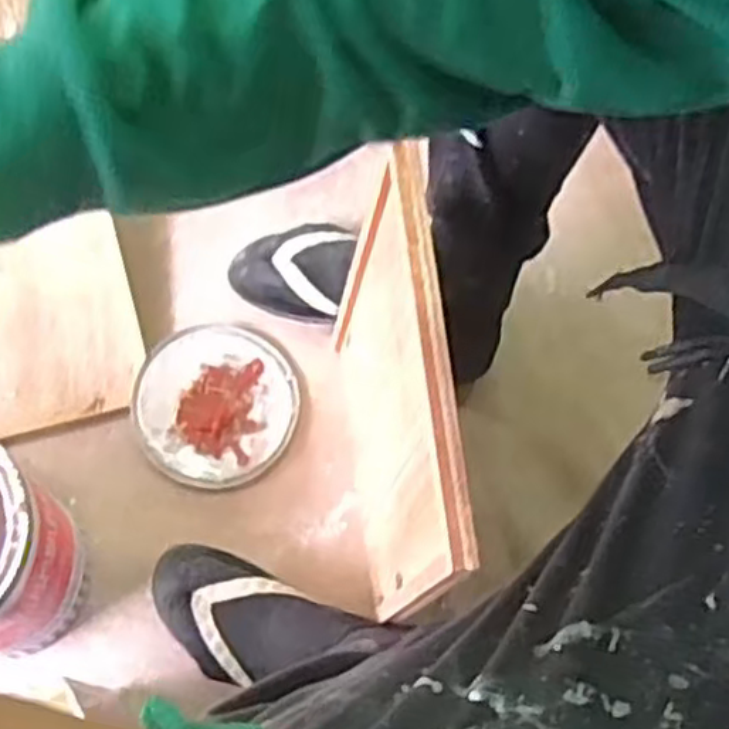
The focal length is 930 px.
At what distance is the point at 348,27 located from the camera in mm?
360

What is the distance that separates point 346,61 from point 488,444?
55.3cm

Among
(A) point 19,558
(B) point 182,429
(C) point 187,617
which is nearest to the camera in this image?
(A) point 19,558

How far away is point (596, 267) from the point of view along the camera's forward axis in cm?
96.8

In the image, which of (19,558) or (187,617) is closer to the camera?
(19,558)

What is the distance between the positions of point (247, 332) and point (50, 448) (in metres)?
0.21

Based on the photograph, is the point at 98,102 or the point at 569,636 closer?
the point at 98,102

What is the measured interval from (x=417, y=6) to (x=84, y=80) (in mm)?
123

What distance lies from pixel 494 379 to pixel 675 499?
47.3 centimetres

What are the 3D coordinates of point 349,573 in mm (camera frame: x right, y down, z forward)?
(-14, 192, 826)

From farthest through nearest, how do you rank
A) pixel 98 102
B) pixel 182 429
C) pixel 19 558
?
pixel 182 429 → pixel 19 558 → pixel 98 102

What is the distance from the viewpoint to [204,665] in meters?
0.76

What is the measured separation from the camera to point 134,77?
13.27 inches

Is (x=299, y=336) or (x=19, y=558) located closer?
(x=19, y=558)

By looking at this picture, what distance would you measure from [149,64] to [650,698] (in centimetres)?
30.7

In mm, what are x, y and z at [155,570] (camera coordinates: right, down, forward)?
(-184, 184, 793)

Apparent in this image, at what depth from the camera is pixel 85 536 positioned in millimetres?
802

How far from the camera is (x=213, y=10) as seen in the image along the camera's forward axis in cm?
33.1

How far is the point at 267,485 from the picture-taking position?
847 millimetres

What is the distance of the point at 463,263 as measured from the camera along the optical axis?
0.77 meters

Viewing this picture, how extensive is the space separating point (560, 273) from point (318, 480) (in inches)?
12.15

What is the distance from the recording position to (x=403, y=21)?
36.6cm

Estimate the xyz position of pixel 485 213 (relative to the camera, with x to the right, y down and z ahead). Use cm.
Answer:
(9.1, -10.9, 74.5)
